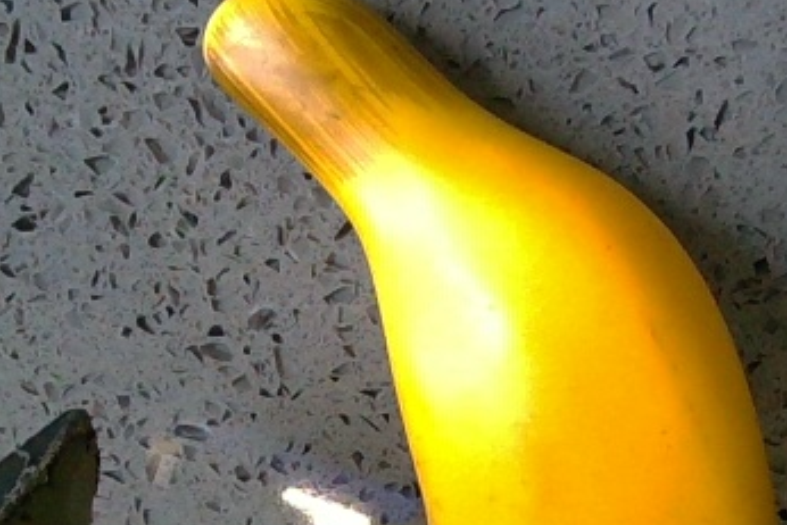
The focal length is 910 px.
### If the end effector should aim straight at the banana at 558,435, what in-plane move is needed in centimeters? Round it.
right 1 centimeter / up 1 centimeter

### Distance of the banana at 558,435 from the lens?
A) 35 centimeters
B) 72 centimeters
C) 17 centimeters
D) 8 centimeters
D) 8 centimeters

